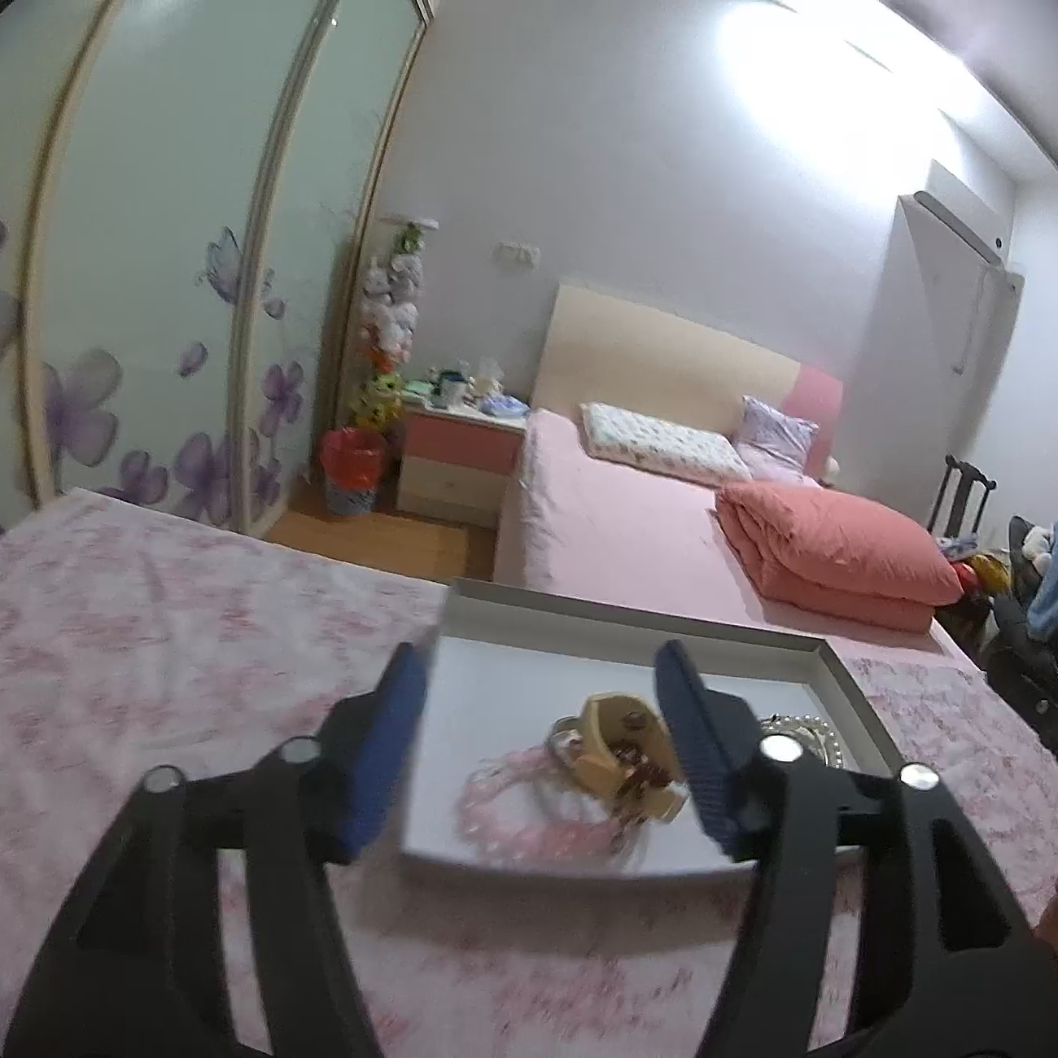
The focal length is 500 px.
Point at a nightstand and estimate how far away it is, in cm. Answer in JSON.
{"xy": [459, 453], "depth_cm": 193.0}
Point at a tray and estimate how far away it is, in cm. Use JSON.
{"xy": [518, 659], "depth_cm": 34.0}
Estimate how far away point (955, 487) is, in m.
2.00
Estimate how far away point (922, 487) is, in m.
2.46
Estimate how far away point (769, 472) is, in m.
1.99
